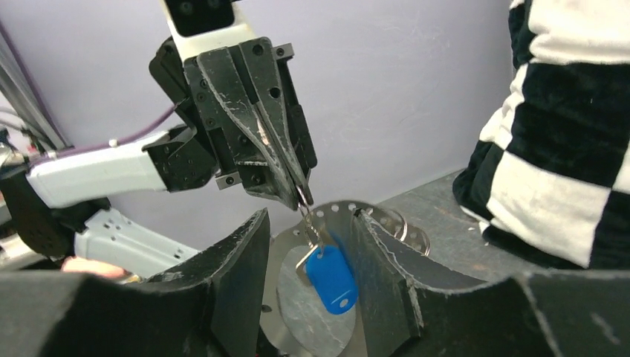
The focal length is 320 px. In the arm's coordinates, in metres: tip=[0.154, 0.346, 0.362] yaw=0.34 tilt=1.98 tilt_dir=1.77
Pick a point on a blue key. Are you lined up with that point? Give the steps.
Blue key: pixel (330, 276)
Going straight down, the gripper lands at: (337, 290)
Error right in the picture: about -0.002 m
Error up in the picture: about 0.005 m
Picture right, in the arm's axes = (cos(yaw), sin(yaw)) = (cos(0.34), sin(0.34)) = (0.943, 0.333)
Picture up, in the arm's axes = (-sin(yaw), cos(yaw)) = (-0.333, 0.943)
Move = error right * picture right + error up * picture up = -0.002 * (0.943, 0.333) + 0.005 * (-0.333, 0.943) = (-0.004, 0.004) m
Goal = tip + move = (0.154, 0.346) + (-0.004, 0.004) = (0.150, 0.350) m
Length of the move = sqrt((-0.004)^2 + 0.004^2) = 0.006 m
Lined up (within 0.02 m)? 0.006 < 0.02, so yes
